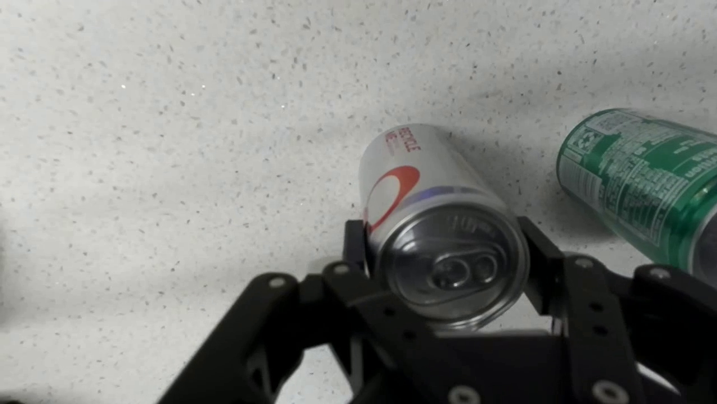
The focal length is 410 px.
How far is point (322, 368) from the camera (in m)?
0.29
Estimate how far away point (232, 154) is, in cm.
22.7
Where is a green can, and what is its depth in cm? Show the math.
Pixel: (636, 159)
Edges: (630, 243), (666, 120)
Span in pixels = √((666 - 630)² + (243 - 120)²) = 128 px
Real span ≈ 5.8 cm
Distance = focal length · real span / span in pixels = 410 · 5.8 / 128 = 18.6 cm
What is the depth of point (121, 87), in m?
0.21
